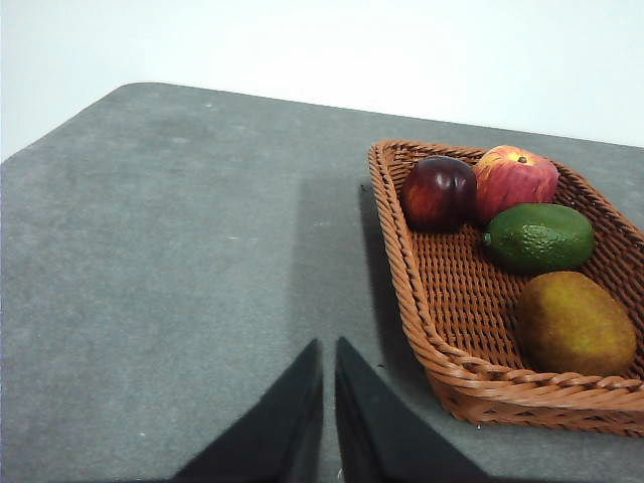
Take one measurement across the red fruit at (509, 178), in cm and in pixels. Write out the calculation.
Actual size ≈ 6.5 cm
Endpoints: (476, 189), (552, 165)
Apparent size = √((552 - 476)² + (189 - 165)²) = 80 px
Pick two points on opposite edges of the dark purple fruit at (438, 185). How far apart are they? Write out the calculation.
Actual size ≈ 6.4 cm
Endpoints: (438, 156), (438, 232)
Apparent size = 232 - 156 = 76 px
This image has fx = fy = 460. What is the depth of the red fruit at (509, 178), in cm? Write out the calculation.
Distance = focal length × actual size / apparent size = 460 × 6.5 / 80 = 37.4 cm
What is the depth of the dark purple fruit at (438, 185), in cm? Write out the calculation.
Distance = focal length × actual size / apparent size = 460 × 6.4 / 76 = 38.7 cm
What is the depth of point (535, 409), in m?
0.229
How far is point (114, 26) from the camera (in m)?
0.640
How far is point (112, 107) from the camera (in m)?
0.579
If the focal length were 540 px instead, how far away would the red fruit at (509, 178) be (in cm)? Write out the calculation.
Distance = focal length × actual size / apparent size = 540 × 6.5 / 80 = 43.9 cm
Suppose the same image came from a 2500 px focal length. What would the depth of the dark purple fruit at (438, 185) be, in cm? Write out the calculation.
Distance = focal length × actual size / apparent size = 2500 × 6.4 / 76 = 210.5 cm
